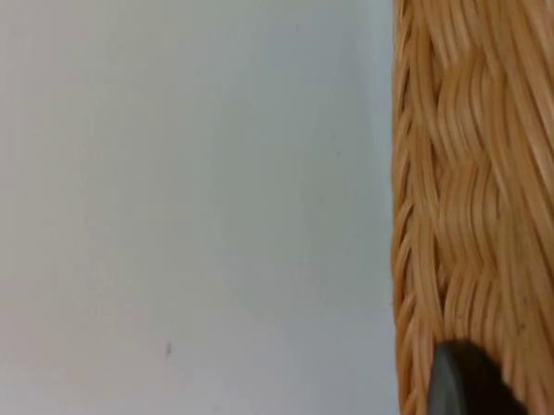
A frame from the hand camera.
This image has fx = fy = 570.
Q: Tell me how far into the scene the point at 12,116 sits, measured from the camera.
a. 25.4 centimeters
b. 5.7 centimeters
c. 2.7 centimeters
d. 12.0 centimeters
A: a. 25.4 centimeters
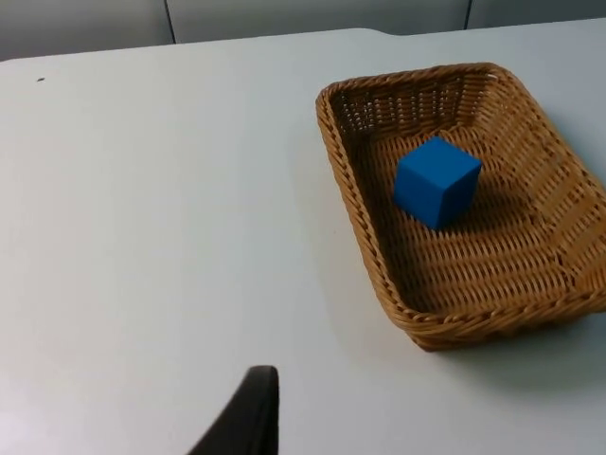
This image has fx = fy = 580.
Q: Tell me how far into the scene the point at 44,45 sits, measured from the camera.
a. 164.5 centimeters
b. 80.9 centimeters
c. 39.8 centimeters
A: b. 80.9 centimeters
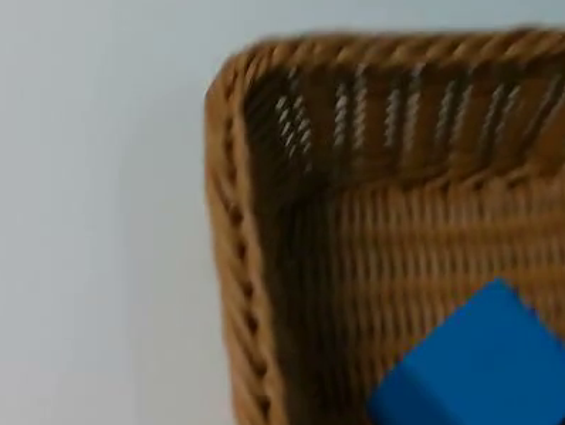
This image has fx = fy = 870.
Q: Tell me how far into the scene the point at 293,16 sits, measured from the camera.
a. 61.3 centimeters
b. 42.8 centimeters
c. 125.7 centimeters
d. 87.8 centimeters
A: b. 42.8 centimeters
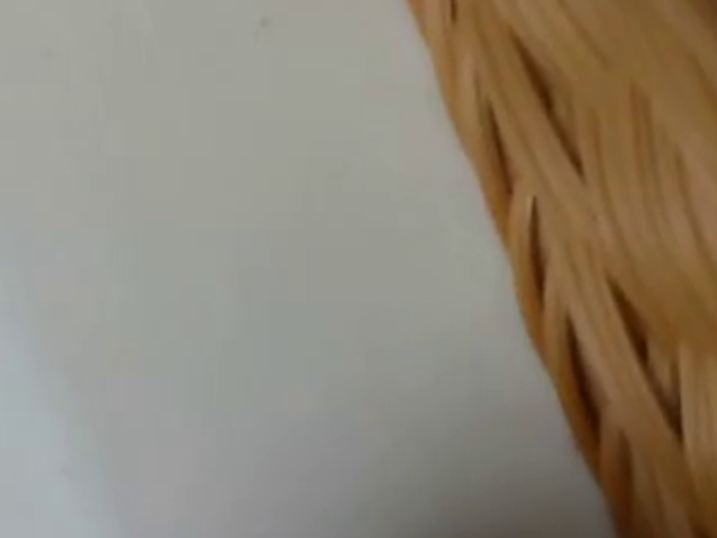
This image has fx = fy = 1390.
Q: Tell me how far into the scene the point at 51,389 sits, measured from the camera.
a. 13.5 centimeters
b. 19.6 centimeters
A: a. 13.5 centimeters
